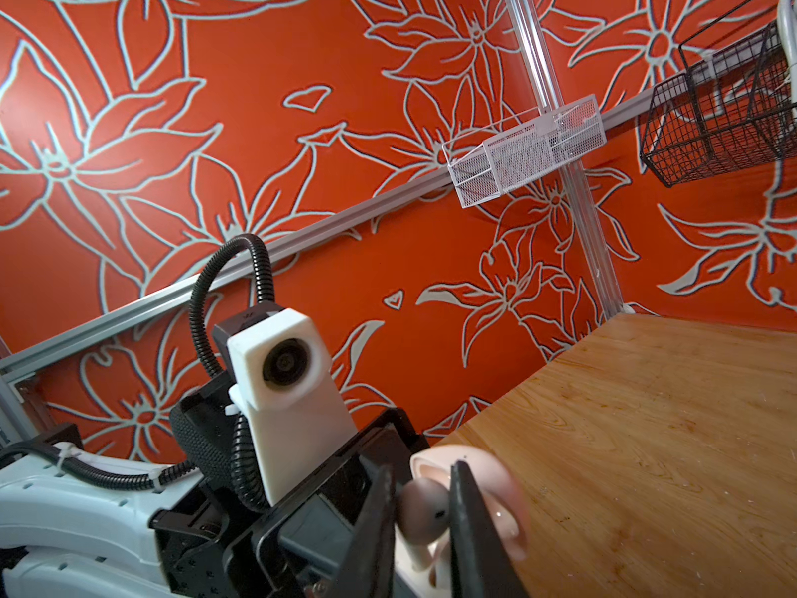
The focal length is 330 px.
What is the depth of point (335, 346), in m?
0.613
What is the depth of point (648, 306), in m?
0.758
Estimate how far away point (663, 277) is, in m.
0.701
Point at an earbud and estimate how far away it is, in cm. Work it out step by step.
Pixel: (423, 497)
Opposite edges: (421, 478), (423, 568)
Apparent size = √((423 − 421)² + (568 − 478)²) = 90 px
True size ≈ 2.5 cm
Depth = focal length × true size / apparent size = 330 × 2.5 / 90 = 9.2 cm
